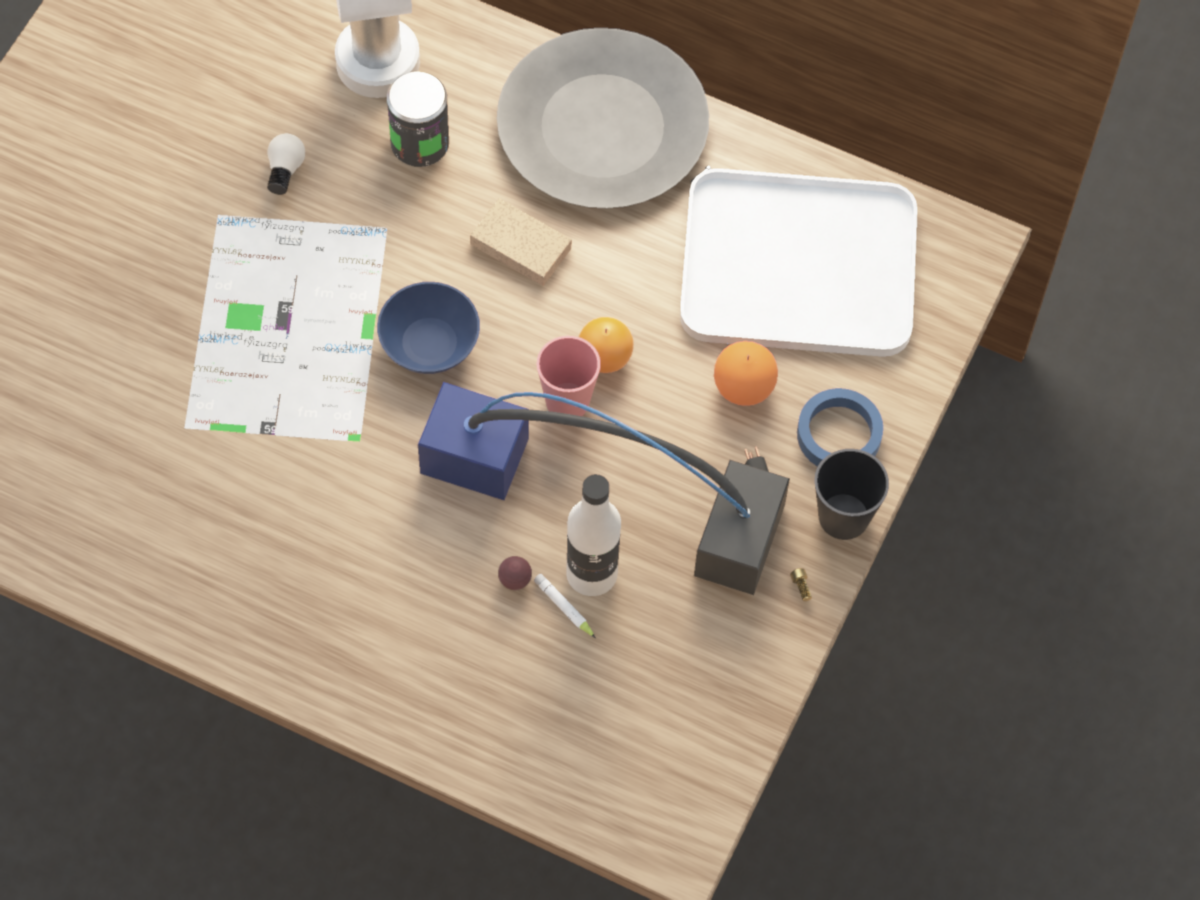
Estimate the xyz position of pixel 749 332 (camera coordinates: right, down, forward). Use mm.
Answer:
(182, -143, 3478)

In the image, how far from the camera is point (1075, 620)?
4.171 m

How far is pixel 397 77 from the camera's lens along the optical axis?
359.6 cm

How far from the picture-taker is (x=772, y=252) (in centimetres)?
352.9

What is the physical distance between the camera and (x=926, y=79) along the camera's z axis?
3.856 metres

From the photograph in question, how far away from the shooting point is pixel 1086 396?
433.7 centimetres

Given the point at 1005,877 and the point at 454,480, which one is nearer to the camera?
the point at 454,480

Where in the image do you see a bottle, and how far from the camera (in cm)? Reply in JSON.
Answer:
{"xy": [593, 539], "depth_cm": 319.0}

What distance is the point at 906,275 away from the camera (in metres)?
3.519

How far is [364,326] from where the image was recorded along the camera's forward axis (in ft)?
11.397

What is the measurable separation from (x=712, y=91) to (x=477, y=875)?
1165 mm

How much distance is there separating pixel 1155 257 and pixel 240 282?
161.7 centimetres

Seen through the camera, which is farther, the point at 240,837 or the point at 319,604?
the point at 240,837

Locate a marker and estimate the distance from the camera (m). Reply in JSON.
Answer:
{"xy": [563, 604], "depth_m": 3.303}

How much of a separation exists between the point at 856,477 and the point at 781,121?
2.975 ft

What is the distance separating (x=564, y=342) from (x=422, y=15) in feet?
1.848

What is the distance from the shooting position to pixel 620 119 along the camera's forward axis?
142.13 inches

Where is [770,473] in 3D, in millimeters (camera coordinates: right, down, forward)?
(198, 27, 3313)
